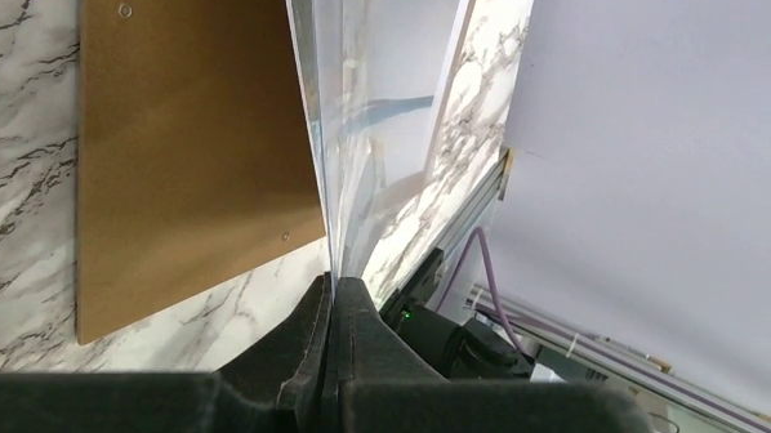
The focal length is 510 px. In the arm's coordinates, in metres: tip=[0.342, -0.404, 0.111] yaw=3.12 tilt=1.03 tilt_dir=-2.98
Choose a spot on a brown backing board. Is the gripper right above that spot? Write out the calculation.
Brown backing board: pixel (196, 174)
Spot straight below the gripper: (145, 196)
Error right in the image: about 0.024 m
Error up in the image: about -0.003 m
Image right, in the arm's axes = (cos(yaw), sin(yaw)) = (cos(3.12), sin(3.12)) = (-1.000, 0.022)
Image up, in the arm's axes = (-sin(yaw), cos(yaw)) = (-0.022, -1.000)
Move = error right * image right + error up * image up = 0.024 * (-1.000, 0.022) + (-0.003) * (-0.022, -1.000) = (-0.024, 0.004) m
Goal = tip + move = (0.342, -0.404) + (-0.024, 0.004) = (0.318, -0.400) m
Length of the move = sqrt((-0.024)^2 + 0.004^2) = 0.024 m
Lined up (within 0.02 m)? 0.024 >= 0.02, so no
